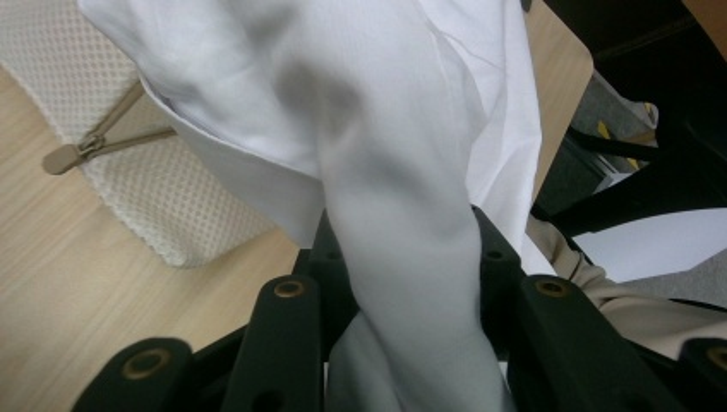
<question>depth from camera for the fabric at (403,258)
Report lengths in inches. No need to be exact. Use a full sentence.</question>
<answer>The range from the camera to the fabric at (403,258) is 3in.</answer>
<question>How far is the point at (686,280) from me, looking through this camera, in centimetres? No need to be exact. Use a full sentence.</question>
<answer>The camera sees the point at (686,280) at a depth of 132cm.</answer>
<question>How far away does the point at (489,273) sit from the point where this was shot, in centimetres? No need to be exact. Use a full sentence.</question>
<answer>Looking through the camera, the point at (489,273) is about 8cm away.</answer>
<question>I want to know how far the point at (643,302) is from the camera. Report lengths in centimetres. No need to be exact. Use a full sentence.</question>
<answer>In camera coordinates, the point at (643,302) has a depth of 40cm.</answer>
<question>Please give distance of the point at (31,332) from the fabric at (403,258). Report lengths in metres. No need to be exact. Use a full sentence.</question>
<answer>Going straight from the point at (31,332) to the fabric at (403,258) covers 0.24m.</answer>
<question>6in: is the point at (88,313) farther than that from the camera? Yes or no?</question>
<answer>Yes.</answer>
